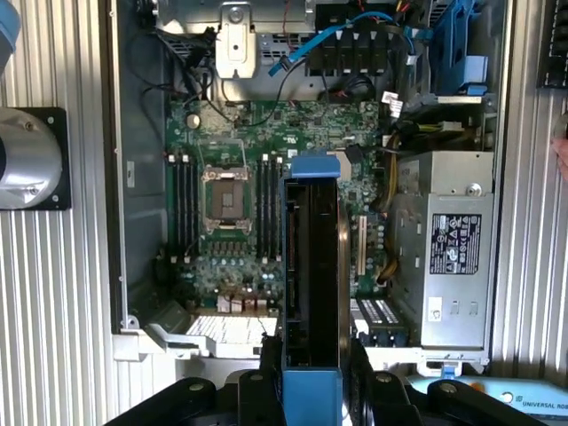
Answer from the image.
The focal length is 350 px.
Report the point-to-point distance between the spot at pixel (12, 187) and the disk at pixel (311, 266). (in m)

About 0.534 metres.

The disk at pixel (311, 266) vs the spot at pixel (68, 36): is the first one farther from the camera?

No.

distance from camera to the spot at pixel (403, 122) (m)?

About 0.451 metres.

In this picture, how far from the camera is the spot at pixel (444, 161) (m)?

About 0.358 metres.

